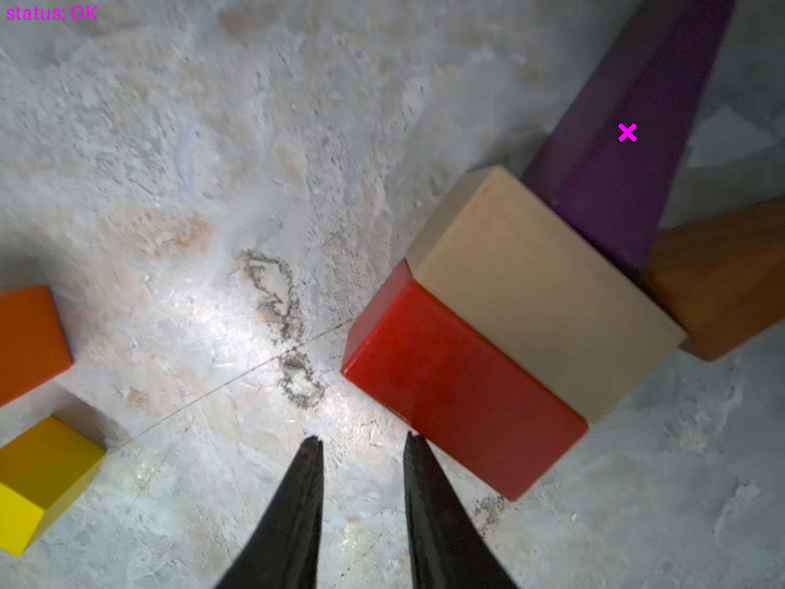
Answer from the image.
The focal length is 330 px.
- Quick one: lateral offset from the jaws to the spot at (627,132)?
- right 5.9 centimetres
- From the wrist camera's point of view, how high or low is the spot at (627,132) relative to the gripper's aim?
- up 8.4 centimetres
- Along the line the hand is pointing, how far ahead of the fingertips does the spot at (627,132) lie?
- about 1.7 centimetres
